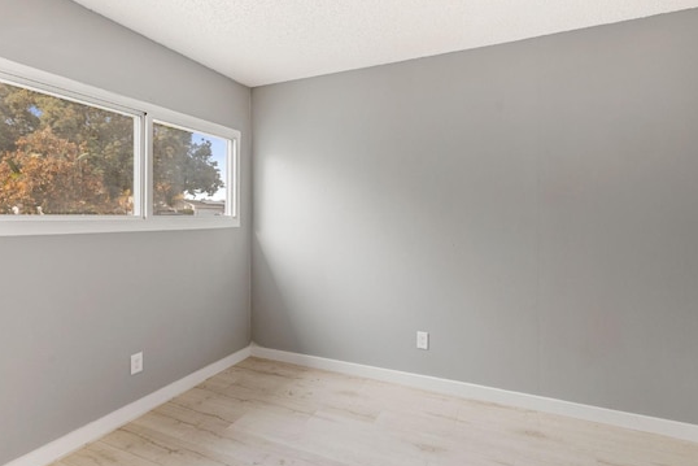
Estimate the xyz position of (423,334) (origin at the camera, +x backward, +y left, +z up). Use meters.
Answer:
(-2.60, -0.56, -0.75)

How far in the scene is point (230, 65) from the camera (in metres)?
2.75

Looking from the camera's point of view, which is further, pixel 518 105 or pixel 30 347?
pixel 518 105

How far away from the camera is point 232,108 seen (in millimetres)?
3026

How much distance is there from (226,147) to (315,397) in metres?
2.15

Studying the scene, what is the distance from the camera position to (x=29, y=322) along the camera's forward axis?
1793mm

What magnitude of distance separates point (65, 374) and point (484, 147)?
284cm

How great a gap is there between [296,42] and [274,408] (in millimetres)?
2458

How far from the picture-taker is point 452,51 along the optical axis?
2462 mm

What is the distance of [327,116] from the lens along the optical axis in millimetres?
2888

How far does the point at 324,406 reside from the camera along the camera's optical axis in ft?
7.75

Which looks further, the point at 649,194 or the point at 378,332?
the point at 378,332

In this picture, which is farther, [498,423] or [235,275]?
[235,275]

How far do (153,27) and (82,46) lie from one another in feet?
1.38

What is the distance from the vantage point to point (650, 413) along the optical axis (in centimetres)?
202

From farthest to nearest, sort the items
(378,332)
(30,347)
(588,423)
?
(378,332) → (588,423) → (30,347)

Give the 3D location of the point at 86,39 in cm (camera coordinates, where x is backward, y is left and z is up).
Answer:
(-200, 147, 108)

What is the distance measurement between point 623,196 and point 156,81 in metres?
3.07

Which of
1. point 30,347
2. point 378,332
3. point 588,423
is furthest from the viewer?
point 378,332

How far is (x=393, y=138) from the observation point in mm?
2651

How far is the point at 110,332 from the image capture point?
84.4 inches

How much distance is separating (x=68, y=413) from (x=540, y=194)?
303 centimetres

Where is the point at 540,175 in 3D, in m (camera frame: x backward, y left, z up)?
(-2.25, -1.25, 0.37)
